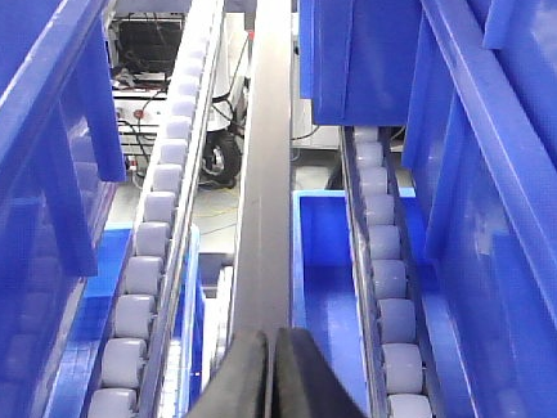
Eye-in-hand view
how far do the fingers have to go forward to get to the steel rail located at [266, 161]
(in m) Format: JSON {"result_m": 0.383}
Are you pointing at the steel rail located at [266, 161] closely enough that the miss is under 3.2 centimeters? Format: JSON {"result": false}
